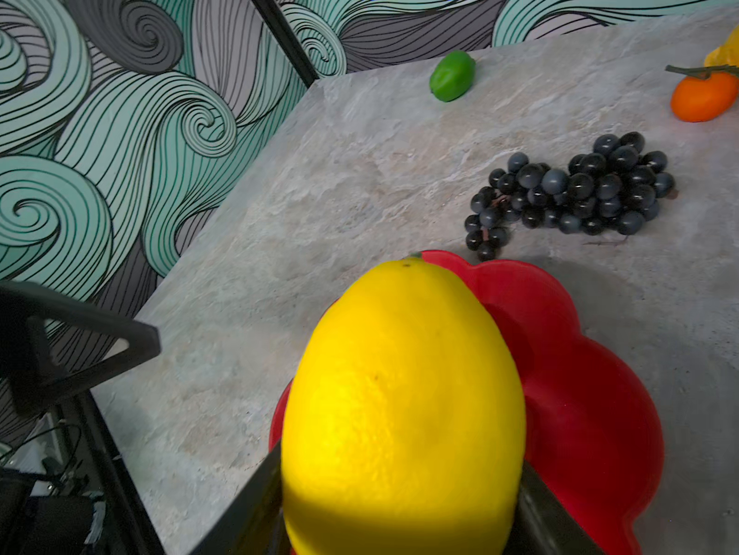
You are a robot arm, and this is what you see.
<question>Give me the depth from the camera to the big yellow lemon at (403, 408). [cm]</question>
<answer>Depth: 7.3 cm.</answer>
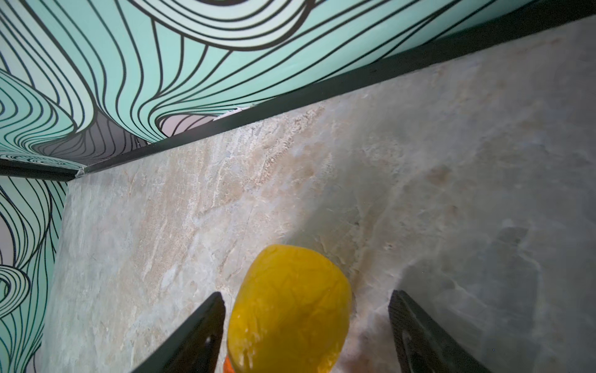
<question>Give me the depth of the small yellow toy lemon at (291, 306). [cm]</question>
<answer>Depth: 7.5 cm.</answer>
